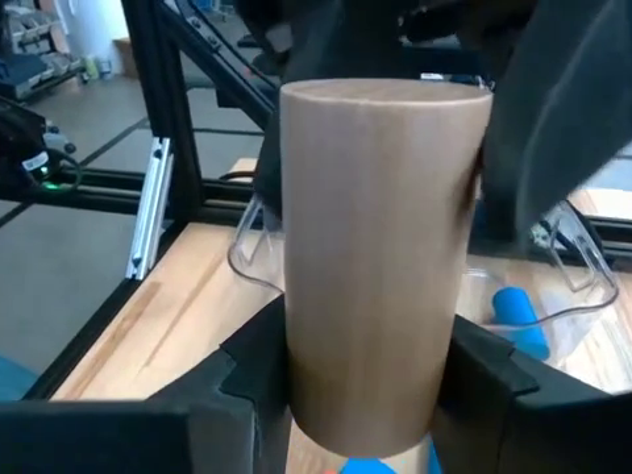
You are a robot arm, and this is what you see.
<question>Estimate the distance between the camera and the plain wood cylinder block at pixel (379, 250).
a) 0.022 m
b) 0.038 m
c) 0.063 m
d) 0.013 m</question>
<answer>c</answer>
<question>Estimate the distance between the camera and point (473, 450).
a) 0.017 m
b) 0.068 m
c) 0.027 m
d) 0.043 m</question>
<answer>b</answer>
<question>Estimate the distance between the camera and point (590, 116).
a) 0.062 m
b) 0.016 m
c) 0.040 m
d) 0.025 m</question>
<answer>a</answer>
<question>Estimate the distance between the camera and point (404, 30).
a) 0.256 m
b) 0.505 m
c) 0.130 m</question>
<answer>c</answer>
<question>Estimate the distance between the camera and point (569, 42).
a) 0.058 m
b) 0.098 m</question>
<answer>a</answer>
